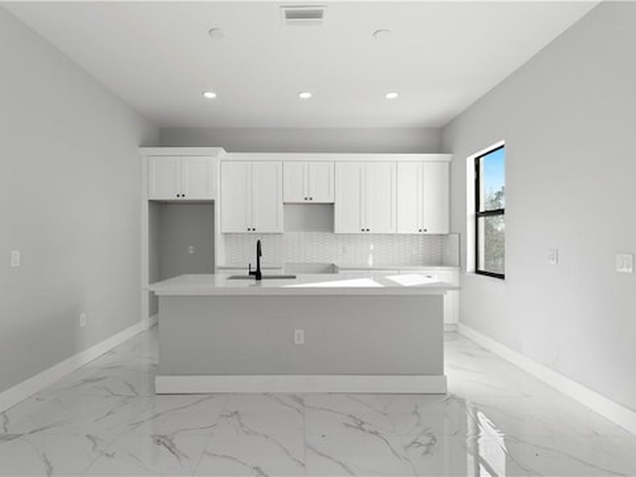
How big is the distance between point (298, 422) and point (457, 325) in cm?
345

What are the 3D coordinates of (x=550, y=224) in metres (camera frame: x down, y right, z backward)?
(-0.11, 1.88, -3.57)

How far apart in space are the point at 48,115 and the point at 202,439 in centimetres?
282

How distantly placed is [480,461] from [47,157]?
12.4ft

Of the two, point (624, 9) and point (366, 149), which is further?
point (366, 149)

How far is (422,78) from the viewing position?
437cm

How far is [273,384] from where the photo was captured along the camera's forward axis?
3.41 metres

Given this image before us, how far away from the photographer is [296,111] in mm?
5519

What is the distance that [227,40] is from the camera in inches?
138

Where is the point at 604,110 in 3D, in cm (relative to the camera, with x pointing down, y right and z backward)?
(-85, 190, -293)

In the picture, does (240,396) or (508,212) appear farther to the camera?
(508,212)

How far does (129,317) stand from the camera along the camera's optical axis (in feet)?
17.0

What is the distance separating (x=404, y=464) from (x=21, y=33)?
3885mm

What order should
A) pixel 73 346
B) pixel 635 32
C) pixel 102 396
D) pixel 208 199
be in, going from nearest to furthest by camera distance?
1. pixel 635 32
2. pixel 102 396
3. pixel 73 346
4. pixel 208 199

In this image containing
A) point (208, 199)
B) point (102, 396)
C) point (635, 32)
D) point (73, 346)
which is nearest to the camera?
point (635, 32)

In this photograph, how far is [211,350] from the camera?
3427 mm

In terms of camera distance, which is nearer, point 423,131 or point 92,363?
point 92,363

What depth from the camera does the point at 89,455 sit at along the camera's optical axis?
7.92ft

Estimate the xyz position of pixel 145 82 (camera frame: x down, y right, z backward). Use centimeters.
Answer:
(-157, -175, -446)

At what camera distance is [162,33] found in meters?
3.38

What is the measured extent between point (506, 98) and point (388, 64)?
1.25m

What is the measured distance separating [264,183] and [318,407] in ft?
11.6

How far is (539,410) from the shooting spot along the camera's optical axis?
3059mm
